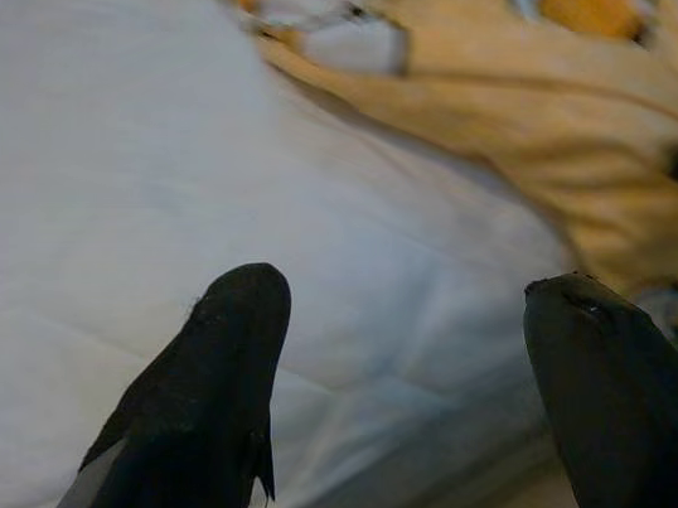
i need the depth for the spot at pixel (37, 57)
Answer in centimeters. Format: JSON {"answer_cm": 46.0}
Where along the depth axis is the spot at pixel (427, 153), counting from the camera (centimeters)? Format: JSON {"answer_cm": 32.3}
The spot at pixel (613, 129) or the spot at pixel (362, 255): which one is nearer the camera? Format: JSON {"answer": "spot at pixel (613, 129)"}
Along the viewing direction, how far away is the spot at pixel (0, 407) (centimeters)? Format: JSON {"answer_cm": 27.6}
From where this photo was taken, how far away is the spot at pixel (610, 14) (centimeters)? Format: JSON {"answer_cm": 34.0}
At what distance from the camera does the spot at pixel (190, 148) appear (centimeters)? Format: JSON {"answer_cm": 35.5}
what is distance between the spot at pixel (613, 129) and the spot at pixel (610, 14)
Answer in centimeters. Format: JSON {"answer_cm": 14.8}
